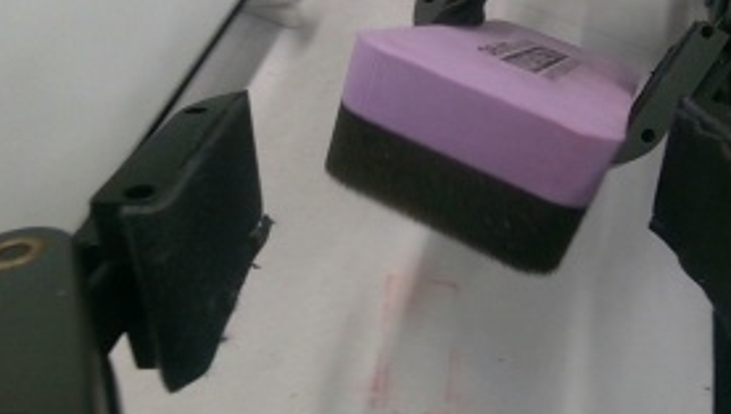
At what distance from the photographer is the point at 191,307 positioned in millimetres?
82

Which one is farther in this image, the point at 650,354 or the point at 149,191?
the point at 650,354

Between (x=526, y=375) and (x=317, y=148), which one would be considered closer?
(x=526, y=375)

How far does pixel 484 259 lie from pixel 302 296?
0.063 metres

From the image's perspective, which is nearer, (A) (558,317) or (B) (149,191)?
(B) (149,191)

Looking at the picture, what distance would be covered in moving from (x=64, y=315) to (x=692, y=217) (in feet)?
0.287

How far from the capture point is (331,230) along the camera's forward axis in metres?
0.199

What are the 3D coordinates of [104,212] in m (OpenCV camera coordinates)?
(-0.032, 0.001, 0.075)

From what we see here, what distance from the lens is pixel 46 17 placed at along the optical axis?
15.6 cm

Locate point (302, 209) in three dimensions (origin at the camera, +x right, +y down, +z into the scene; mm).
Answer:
(-21, 1, 201)

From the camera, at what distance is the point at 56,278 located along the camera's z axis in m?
0.070

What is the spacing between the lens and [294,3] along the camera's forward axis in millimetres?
233

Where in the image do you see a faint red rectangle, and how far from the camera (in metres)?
[420, 354], 0.181 metres

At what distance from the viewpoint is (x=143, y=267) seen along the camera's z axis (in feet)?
0.248

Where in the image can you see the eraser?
(486, 117)

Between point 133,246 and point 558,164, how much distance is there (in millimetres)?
77

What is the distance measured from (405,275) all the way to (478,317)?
2.8 centimetres

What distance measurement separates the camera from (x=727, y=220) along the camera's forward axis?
0.260ft

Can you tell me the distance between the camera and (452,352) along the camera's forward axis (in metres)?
0.182
